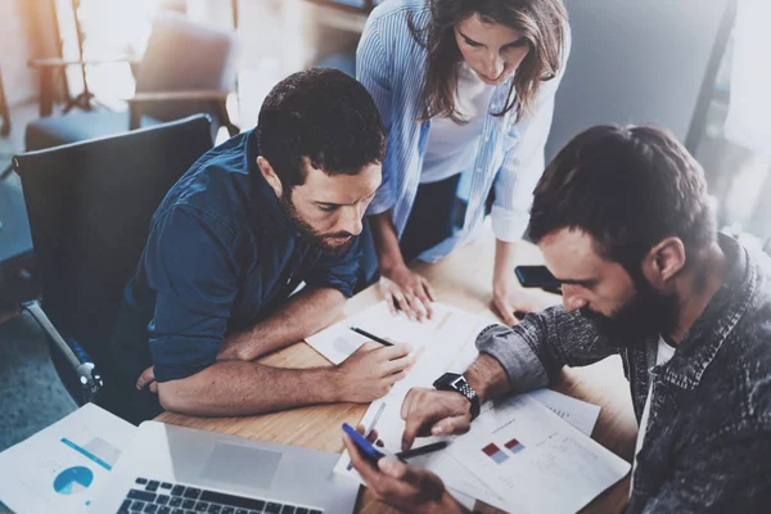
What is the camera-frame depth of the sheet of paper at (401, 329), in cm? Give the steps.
Opposite edges: (306, 343), (465, 311)
Actual span across the line of sight ≈ 32.8 cm
Span in pixels = √((465 − 306)² + (343 − 311)²) = 162 px
Focal length ≈ 620 px
Depth = focal length × actual span ÷ span in pixels = 620 × 32.8 ÷ 162 = 125.5 cm
